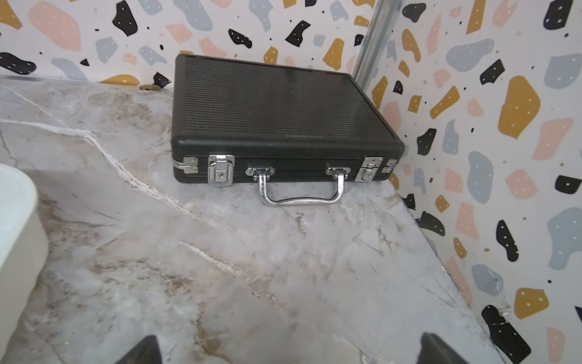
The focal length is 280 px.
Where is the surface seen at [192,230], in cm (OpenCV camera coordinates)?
(-10.3, 4.8, 29.0)

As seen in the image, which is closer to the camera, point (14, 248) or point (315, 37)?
point (14, 248)

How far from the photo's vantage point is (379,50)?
53.4 centimetres

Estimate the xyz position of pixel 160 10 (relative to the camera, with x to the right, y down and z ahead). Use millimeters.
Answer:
(-194, -237, 424)

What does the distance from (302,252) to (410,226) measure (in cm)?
15.9

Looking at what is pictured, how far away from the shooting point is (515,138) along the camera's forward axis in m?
0.306

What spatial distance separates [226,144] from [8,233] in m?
0.208

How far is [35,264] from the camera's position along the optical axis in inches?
8.47

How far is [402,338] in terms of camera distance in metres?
0.259

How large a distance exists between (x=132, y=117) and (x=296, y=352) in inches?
14.00

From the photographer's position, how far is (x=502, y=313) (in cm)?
31.2

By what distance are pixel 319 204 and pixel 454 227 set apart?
0.632 feet

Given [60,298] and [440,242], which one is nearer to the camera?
[60,298]

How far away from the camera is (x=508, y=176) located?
31.1 cm

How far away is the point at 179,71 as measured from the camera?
14.98 inches

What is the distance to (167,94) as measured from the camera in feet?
1.478

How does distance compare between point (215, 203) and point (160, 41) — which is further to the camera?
point (160, 41)

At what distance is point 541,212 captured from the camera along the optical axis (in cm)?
28.0

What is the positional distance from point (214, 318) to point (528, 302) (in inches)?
12.76

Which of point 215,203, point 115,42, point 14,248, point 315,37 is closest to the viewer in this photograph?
point 14,248

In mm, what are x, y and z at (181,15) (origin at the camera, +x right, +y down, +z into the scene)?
(-167, -236, 434)

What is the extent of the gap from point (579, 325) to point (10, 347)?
470 mm

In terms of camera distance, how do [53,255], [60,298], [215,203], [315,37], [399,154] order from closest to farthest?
[60,298]
[53,255]
[215,203]
[399,154]
[315,37]
